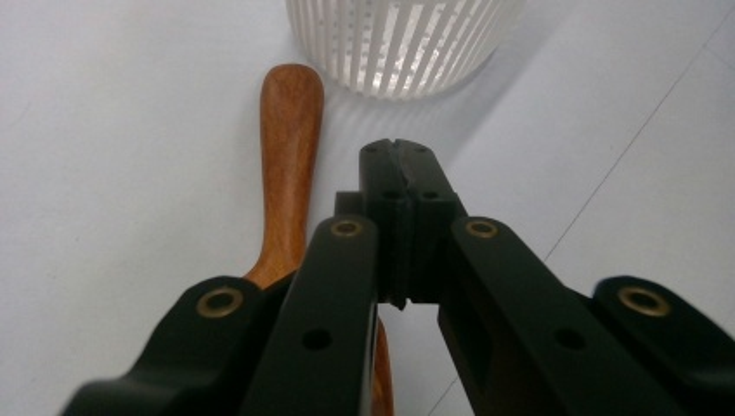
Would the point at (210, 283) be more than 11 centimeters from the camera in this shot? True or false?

false

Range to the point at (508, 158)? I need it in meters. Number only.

0.197

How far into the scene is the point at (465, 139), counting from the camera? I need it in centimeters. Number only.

19.7

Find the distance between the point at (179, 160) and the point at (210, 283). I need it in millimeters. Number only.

132

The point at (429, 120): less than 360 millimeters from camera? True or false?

true

